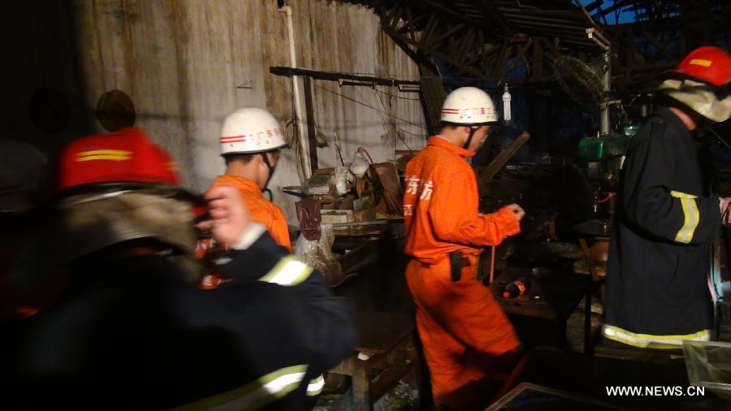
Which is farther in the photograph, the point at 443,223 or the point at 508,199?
the point at 508,199

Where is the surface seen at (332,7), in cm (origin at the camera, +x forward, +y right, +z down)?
(972, -69, -414)

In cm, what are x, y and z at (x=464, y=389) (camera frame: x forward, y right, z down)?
(327, 70, 130)

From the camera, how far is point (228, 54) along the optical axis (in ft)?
24.3

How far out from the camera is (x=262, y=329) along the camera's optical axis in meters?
1.07

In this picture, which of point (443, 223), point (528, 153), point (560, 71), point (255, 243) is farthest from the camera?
point (528, 153)

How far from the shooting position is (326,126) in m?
9.48

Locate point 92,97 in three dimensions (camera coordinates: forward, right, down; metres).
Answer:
(5.40, -3.17, -1.26)

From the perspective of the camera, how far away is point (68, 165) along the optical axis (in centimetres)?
101

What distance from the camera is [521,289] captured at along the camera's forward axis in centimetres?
383

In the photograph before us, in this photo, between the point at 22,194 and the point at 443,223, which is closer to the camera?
the point at 22,194

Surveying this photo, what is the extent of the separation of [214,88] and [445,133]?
4.94 metres

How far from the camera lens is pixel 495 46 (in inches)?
488

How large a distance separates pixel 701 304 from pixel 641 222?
1.82 ft

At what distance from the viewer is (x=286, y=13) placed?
8422 millimetres

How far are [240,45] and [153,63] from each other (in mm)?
1768

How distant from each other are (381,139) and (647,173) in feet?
30.8

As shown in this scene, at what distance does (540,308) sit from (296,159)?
20.0 ft

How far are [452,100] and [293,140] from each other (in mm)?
5722

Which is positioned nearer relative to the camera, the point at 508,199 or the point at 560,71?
the point at 560,71

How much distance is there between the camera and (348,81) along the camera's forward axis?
10070mm

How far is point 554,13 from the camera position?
9469mm

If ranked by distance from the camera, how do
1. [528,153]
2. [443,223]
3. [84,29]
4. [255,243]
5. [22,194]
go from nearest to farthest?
1. [255,243]
2. [22,194]
3. [443,223]
4. [84,29]
5. [528,153]
